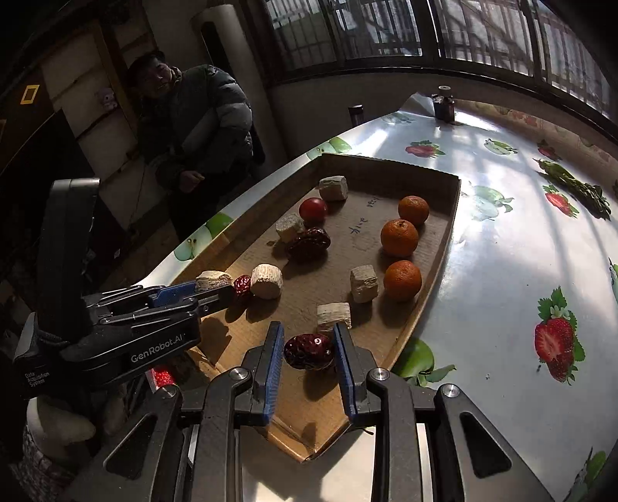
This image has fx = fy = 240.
From where this photo was taken, how far away is the spot at 505,278 (cm)? Round it. Number only. -> 16
Which sits in front relative to the camera, the spot at 301,363 or the spot at 214,128? -> spot at 301,363
From the camera, how far is the spot at 307,85 (cm)? Round it. Number only. -> 135
Not the pixel distance, the real one: how far is the spot at 505,278 from the spot at 307,85 (cm)? Round it. Number only. -> 178
I'd like the distance from the camera to the spot at 317,221. Use cm. Round it. Number only. -> 26
Find the depth of the spot at 185,307. Use cm. Round it. Number only. -> 13
How far apart, point to point, are the spot at 257,162 and the spot at 301,363 (cm)? Round it. Number only. -> 188
Would you say the spot at 257,162 lies more than 94 cm from where the camera is? Reply YES or NO. -> YES
